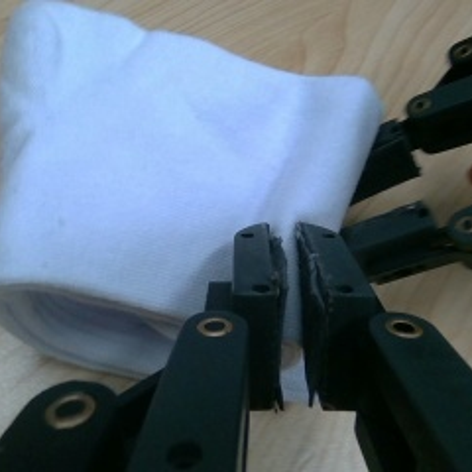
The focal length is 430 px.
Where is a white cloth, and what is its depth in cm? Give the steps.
Position in the image: (174, 142)
Opposite edges: (118, 372), (202, 42)
Size in pixels = √((202 - 118)² + (372 - 42)²) = 341 px
True size ≈ 8.7 cm
Depth = focal length · true size / size in pixels = 430 · 8.7 / 341 = 11.0 cm
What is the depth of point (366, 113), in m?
0.112
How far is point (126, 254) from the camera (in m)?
0.091
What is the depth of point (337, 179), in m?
0.101
